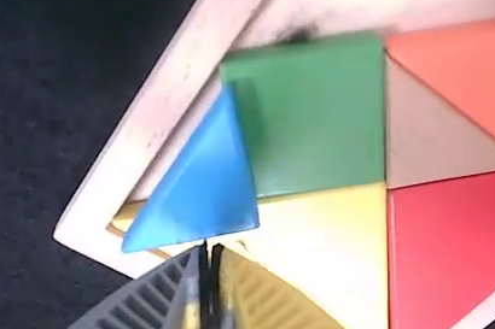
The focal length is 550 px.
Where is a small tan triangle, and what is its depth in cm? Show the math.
Position in the image: (437, 136)
Endpoints: (397, 187), (457, 111)
Size in pixels = sqrt((457 - 397)^2 + (187 - 111)^2) = 97 px
Physical size: about 2.3 cm
Depth = focal length * physical size / size in pixels = 550 * 2.3 / 97 = 13.0 cm
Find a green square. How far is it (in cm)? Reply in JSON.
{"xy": [315, 112], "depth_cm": 12.7}
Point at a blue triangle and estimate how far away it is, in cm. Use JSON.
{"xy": [201, 178], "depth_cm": 13.0}
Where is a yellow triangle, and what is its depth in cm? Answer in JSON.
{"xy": [327, 256], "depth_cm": 15.0}
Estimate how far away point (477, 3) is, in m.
0.119
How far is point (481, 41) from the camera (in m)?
0.121
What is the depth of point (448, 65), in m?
0.123
